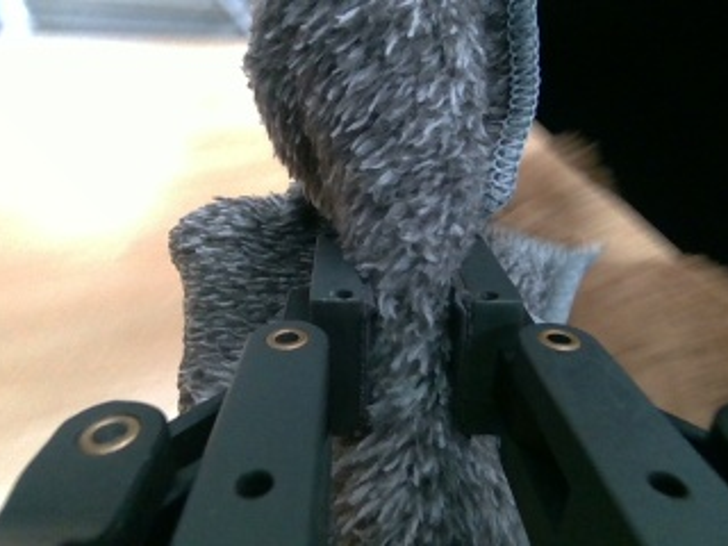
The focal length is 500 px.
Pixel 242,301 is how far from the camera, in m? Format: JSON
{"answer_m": 0.111}
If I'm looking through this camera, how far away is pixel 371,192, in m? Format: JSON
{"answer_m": 0.091}
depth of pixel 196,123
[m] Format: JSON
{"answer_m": 0.356}
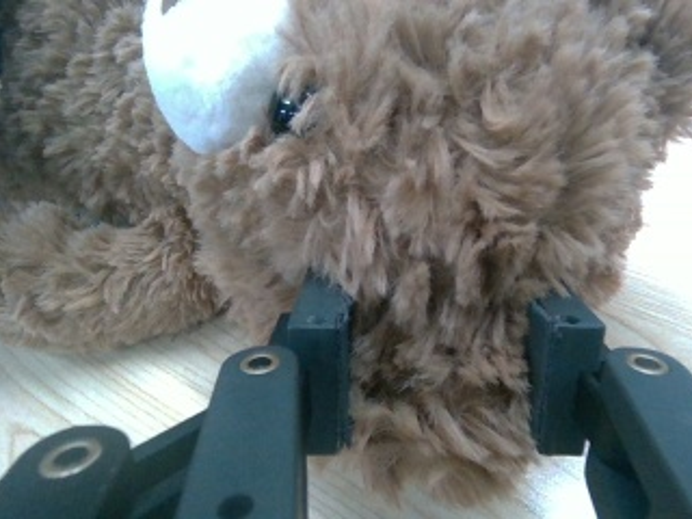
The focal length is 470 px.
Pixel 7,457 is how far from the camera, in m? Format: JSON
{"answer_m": 0.159}
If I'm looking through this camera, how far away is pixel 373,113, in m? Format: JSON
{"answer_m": 0.075}
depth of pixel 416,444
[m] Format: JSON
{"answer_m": 0.082}
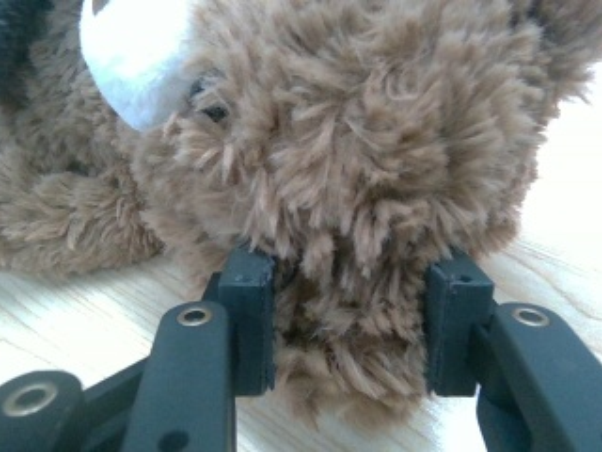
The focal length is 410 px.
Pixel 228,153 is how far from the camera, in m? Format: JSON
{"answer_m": 0.080}
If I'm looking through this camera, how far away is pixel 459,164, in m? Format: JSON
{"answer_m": 0.078}
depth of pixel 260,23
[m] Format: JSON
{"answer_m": 0.077}
